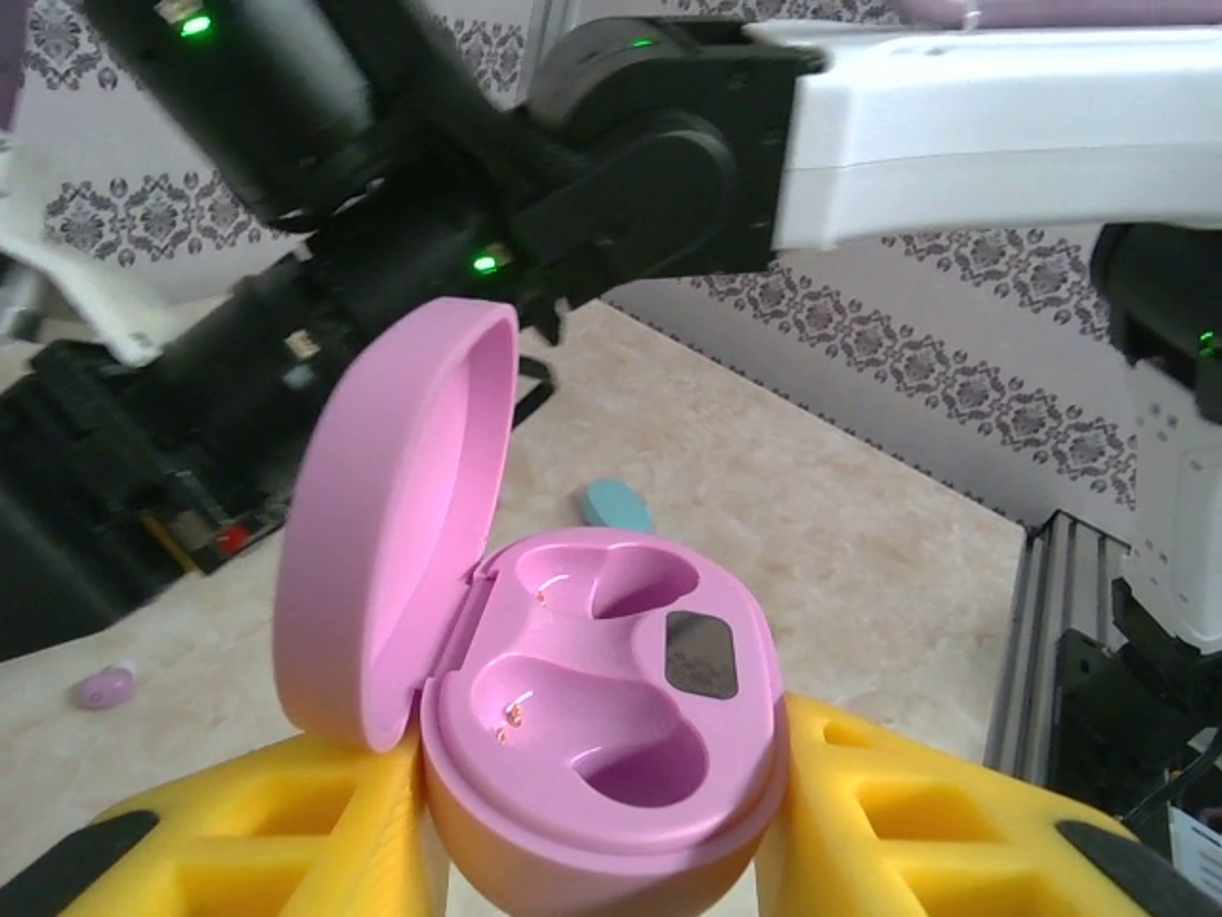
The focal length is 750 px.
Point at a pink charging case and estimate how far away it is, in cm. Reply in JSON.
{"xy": [592, 725], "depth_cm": 8.1}
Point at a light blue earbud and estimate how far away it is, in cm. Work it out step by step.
Location: (617, 505)
Endpoints: (581, 498), (647, 508)
Size in pixels = sqrt((647 - 581)**2 + (508 - 498)**2) = 67 px
Actual size ~ 4.9 cm
Depth = focal length * actual size / size in pixels = 750 * 4.9 / 67 = 54.9 cm
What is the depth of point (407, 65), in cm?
17.9
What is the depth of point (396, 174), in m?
0.207
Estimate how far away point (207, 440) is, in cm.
20.5
